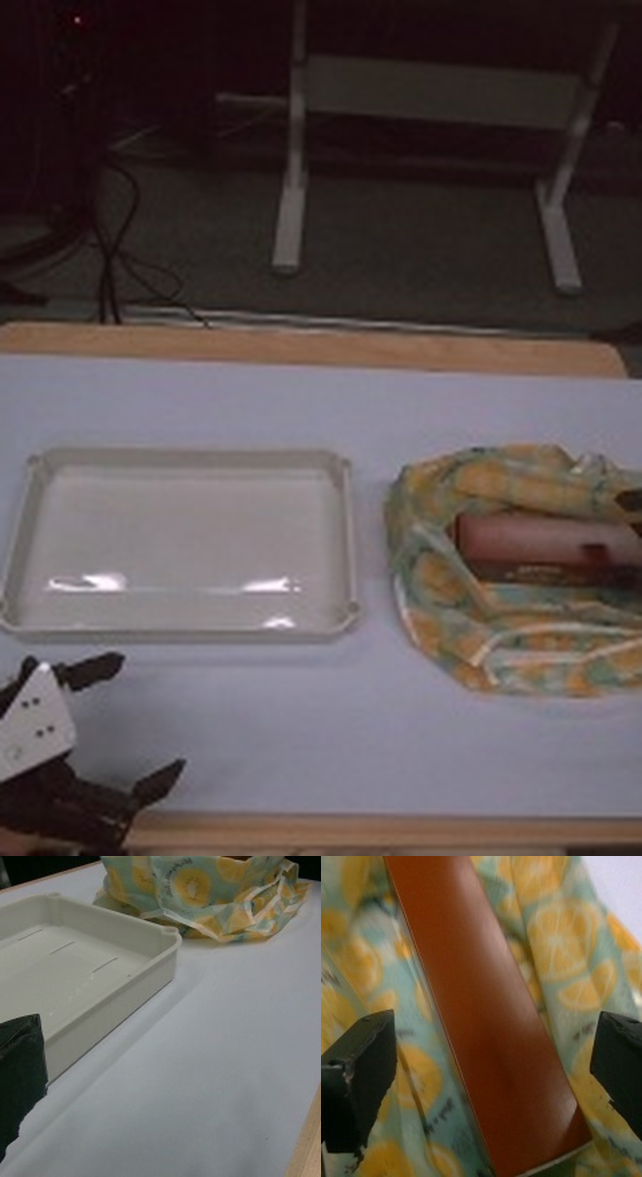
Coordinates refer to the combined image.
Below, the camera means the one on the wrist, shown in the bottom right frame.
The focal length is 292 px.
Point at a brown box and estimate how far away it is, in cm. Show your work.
Pixel: (490, 1030)
Edge pixels: (441, 1019), (526, 987)
Apparent size = √((526 − 441)² + (1019 − 987)²) = 91 px
True size ≈ 4.7 cm
Depth = focal length × true size ÷ apparent size = 292 × 4.7 ÷ 91 = 15.1 cm
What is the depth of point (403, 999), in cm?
19.3
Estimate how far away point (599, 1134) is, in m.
0.13
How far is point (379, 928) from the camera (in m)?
0.20
